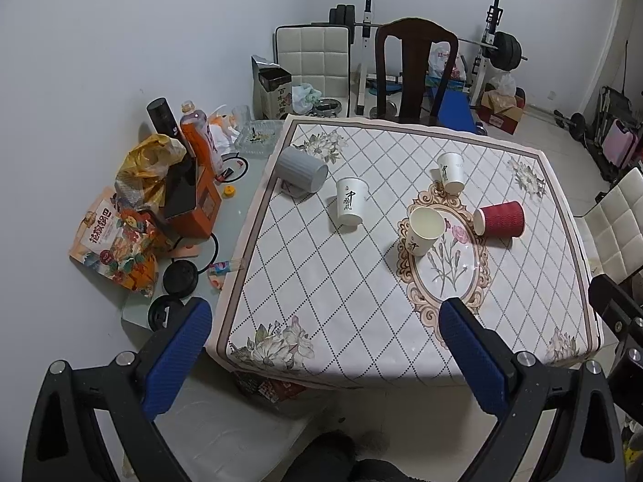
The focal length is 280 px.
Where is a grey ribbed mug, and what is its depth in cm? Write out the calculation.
Pixel: (299, 169)
Edge pixels: (277, 158), (324, 181)
Size in pixels = √((324 − 277)² + (181 − 158)²) = 52 px
Real size ≈ 12.3 cm
Distance = focal length × real size / size in pixels = 280 × 12.3 / 52 = 66.2 cm
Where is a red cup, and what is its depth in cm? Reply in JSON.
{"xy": [502, 220], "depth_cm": 53.1}
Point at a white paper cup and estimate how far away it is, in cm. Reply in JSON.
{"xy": [449, 162], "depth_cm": 64.2}
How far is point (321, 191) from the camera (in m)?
0.677
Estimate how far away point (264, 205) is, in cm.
65.7
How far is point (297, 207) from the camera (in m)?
0.650
